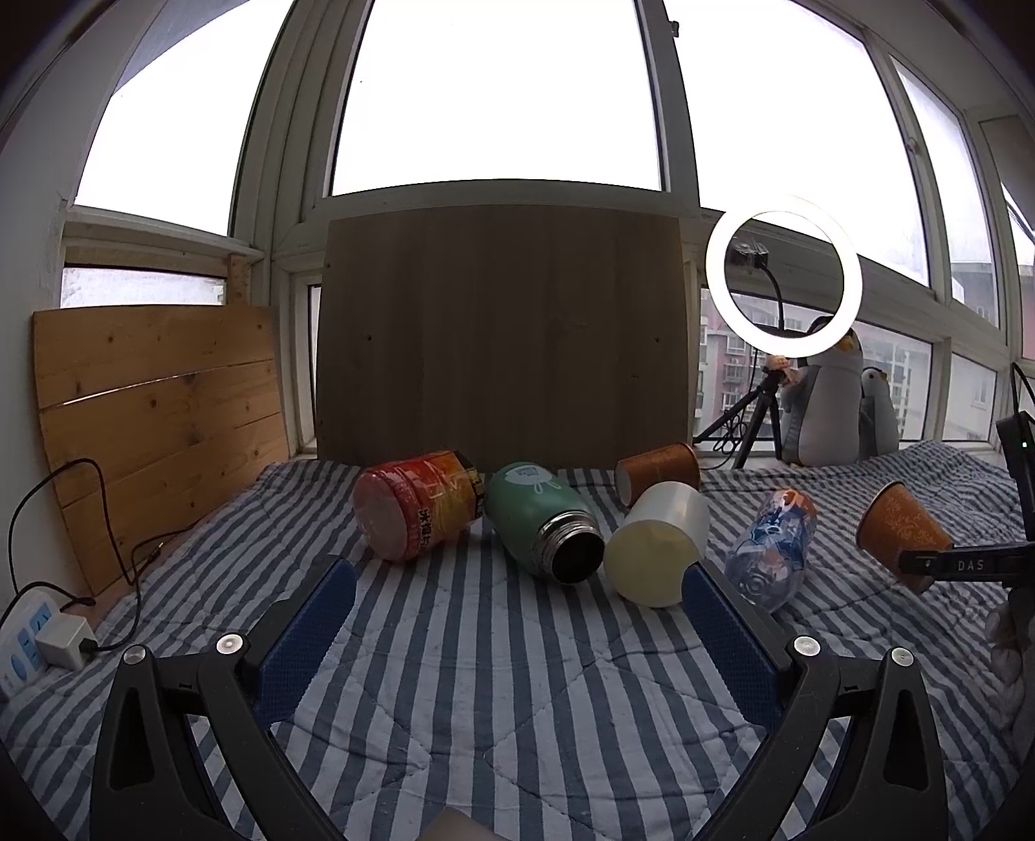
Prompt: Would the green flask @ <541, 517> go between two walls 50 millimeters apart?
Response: No.

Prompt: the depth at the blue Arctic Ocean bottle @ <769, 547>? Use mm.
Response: 232 millimeters.

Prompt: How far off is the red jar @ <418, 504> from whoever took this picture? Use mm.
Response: 306 millimeters.

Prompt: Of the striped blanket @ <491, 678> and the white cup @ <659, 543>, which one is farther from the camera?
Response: The white cup.

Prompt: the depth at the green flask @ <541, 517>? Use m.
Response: 0.295 meters.

